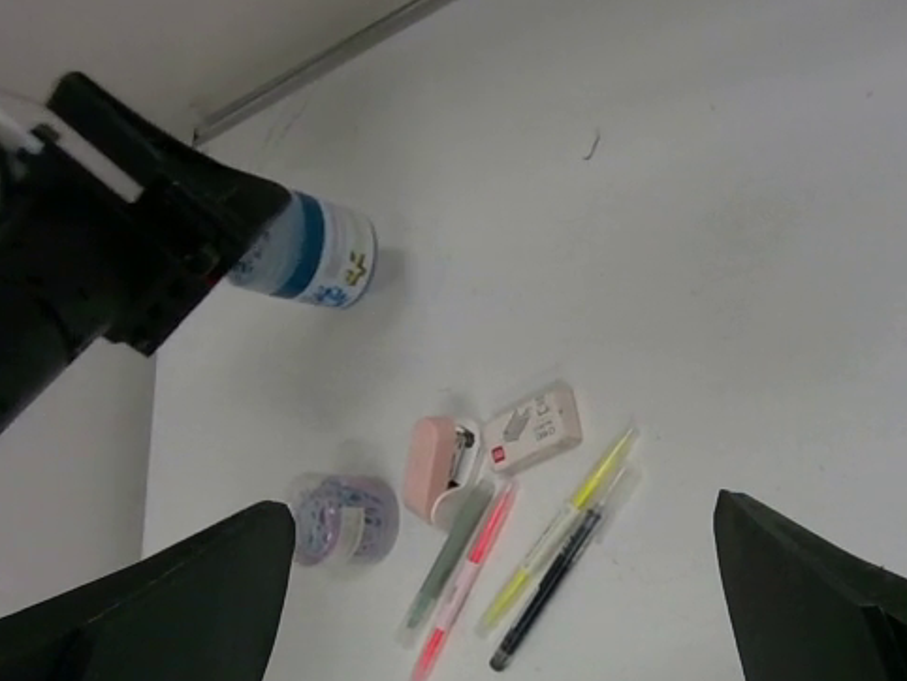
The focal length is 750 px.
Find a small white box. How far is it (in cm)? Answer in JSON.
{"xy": [535, 429], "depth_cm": 40.3}
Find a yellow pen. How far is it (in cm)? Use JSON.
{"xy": [544, 552], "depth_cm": 40.5}
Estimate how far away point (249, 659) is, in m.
0.126
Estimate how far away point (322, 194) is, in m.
0.580
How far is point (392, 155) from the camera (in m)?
0.531
